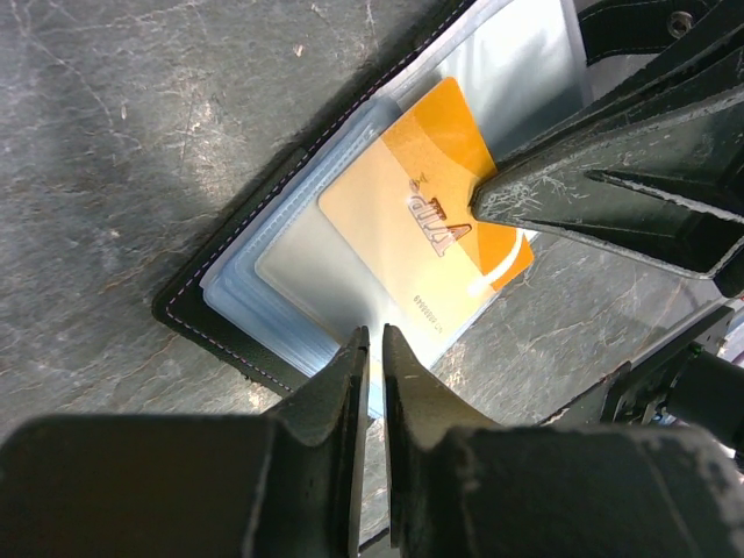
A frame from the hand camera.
in the image, relative to the yellow-orange credit card, is the card holder @ (179, 307) left or right? -> left
From the card holder @ (179, 307), is the yellow-orange credit card down or up in the frame? -> up
Please say whether the yellow-orange credit card is too wide for gripper fingers that open to 0.1 metres. Return a boolean. -> false
